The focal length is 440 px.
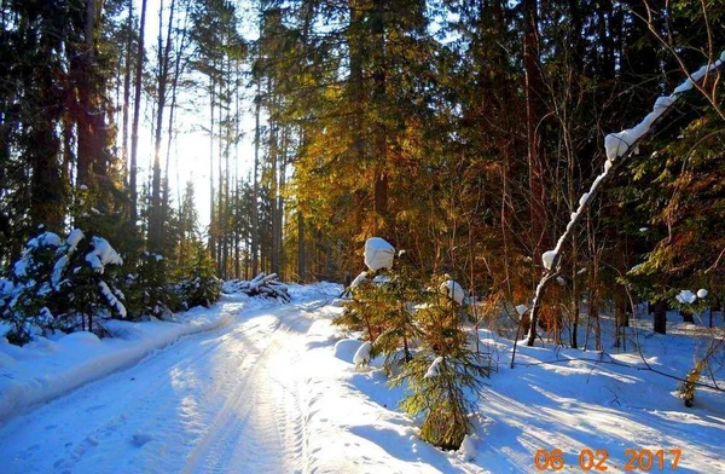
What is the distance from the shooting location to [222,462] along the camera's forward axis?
3.81 meters

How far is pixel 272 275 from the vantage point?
23812 mm

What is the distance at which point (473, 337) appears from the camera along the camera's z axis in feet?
21.5

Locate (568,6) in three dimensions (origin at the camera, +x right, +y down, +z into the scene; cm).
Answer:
(427, -478, 909)

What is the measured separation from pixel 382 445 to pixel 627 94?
903cm

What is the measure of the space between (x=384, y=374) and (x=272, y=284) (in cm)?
1839

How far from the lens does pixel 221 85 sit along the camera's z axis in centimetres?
2305

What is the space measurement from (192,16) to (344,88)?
1279cm

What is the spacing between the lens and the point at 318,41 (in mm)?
10273

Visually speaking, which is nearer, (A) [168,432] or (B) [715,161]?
(A) [168,432]

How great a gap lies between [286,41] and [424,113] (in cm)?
350

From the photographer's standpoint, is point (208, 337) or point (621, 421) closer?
point (621, 421)

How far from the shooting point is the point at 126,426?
14.3ft

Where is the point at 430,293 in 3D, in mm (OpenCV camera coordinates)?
(753, 620, 4832)

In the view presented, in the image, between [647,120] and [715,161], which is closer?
[647,120]

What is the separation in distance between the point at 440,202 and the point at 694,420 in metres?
5.83

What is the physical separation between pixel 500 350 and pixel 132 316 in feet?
27.4

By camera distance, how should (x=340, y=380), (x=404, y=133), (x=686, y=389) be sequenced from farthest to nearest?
1. (x=404, y=133)
2. (x=340, y=380)
3. (x=686, y=389)

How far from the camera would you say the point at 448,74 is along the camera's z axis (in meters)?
10.0

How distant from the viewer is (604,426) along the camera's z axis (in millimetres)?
3879

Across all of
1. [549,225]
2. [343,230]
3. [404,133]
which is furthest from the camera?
[343,230]

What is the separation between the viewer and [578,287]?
23.6ft

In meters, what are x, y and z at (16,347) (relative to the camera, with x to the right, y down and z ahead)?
(-4.82, 1.54, 6.10)
